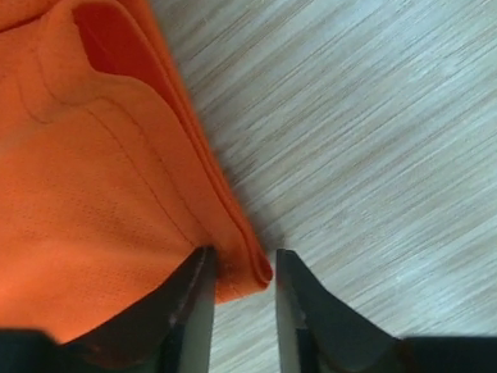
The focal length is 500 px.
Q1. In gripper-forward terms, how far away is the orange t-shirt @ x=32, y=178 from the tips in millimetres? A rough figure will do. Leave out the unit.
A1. 12

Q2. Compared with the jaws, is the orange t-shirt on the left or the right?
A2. left

